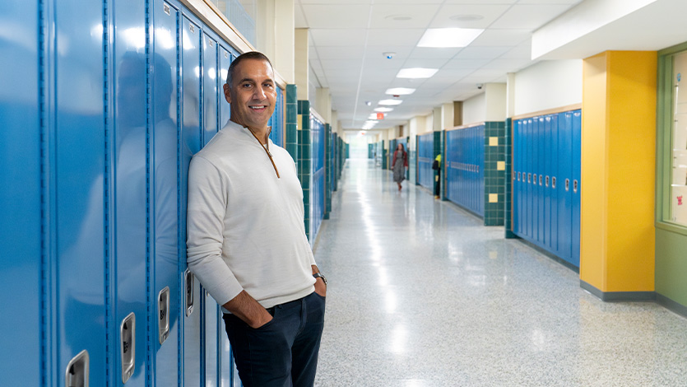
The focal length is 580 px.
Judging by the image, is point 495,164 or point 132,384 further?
point 495,164

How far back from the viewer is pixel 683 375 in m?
3.45

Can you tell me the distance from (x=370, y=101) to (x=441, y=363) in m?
12.4

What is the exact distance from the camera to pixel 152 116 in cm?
147

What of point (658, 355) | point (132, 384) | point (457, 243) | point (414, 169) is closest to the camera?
point (132, 384)

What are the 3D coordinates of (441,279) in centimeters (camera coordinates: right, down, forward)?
(102, 89, 603)

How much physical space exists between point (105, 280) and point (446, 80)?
992 cm

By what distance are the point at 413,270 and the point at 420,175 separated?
13.8 metres

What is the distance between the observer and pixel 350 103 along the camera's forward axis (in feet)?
54.3

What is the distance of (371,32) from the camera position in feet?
21.4

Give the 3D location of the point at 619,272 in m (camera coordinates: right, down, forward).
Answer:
(2.50, 0.72, 5.25)

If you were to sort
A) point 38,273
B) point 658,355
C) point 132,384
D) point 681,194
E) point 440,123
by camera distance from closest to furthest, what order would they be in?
point 38,273, point 132,384, point 658,355, point 681,194, point 440,123

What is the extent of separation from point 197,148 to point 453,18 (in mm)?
4438

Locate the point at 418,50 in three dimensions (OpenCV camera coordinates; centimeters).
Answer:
(98, -187, 761)

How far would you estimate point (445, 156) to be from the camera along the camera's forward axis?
1503 centimetres

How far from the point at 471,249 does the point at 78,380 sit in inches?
284

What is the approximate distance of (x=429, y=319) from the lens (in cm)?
462

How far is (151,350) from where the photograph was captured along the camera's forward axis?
1524mm

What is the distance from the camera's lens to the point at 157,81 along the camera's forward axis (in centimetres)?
152

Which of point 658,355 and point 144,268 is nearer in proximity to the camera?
point 144,268

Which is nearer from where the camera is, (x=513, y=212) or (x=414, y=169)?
(x=513, y=212)

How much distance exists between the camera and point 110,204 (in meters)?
1.19

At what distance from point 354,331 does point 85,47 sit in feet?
11.6
